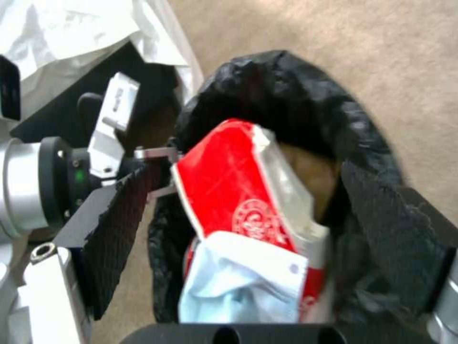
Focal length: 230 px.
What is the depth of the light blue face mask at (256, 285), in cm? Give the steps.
Actual span ≈ 9.5 cm
Edge pixels: (188, 274), (301, 293)
Span in pixels = sqrt((301 - 188)^2 + (293 - 274)^2) = 115 px
Depth = focal length * actual span / span in pixels = 230 * 9.5 / 115 = 19.0 cm
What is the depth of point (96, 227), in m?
0.077
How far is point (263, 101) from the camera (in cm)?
21.7
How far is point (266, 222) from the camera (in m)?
0.195
